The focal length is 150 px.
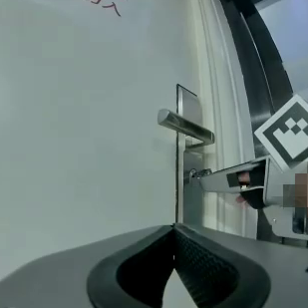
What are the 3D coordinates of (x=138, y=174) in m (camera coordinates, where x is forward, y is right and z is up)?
(0.227, -0.024, -0.032)

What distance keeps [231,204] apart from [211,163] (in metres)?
0.11

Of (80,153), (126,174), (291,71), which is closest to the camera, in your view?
(80,153)

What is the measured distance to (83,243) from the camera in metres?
0.17

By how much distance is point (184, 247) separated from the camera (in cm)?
8.7

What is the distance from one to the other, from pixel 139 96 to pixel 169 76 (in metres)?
0.10

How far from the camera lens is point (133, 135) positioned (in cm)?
23.1

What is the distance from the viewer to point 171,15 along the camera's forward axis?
0.34m

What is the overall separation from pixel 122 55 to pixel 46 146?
0.631 feet

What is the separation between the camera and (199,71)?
0.37 metres

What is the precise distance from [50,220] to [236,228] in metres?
0.36

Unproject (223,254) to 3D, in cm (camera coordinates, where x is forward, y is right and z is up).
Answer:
(6.2, 3.4, -5.1)

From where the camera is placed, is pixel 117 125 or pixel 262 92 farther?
pixel 262 92

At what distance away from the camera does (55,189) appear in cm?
15.9

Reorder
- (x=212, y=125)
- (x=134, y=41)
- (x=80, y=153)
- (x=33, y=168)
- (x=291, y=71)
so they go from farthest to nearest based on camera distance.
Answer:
(x=291, y=71)
(x=212, y=125)
(x=134, y=41)
(x=80, y=153)
(x=33, y=168)

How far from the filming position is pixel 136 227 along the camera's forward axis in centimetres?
21.2

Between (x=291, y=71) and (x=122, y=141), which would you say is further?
(x=291, y=71)

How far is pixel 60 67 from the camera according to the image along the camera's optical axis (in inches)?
6.84

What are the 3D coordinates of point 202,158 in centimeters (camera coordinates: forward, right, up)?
(30.8, 10.1, -1.1)

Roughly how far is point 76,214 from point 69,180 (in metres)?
0.04

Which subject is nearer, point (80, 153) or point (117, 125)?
point (80, 153)

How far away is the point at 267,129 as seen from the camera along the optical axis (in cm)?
13.3

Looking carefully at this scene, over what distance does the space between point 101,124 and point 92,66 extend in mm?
93
